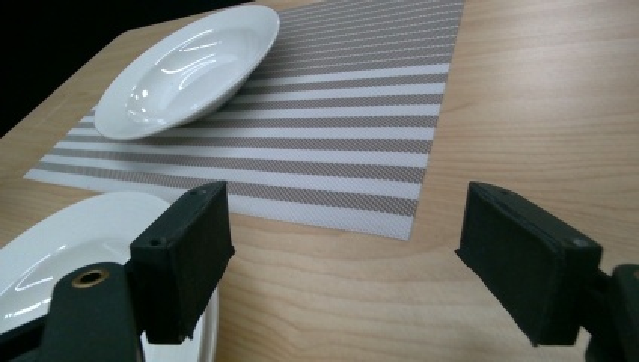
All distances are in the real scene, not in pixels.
- Judging from the image, how far is pixel (493, 101) from pixel (373, 293)? Don't use digits.
- One hundred forty-four millimetres
- camera to pixel (543, 162) distance pls
Don't use digits.
- One hundred seventy-two millimetres
- Out of pixel (73, 131) and pixel (493, 101), which one is the farther away?
- Pixel (73, 131)
- What's the range from the camera to pixel (373, 293)? Don't use digits.
- One hundred sixty-two millimetres
- Of pixel (118, 249) and pixel (76, 64), which one is farther from the camera?
- Pixel (76, 64)
- What distance separates pixel (42, 276) from the camera? Don't use digits.
- Two hundred seven millimetres
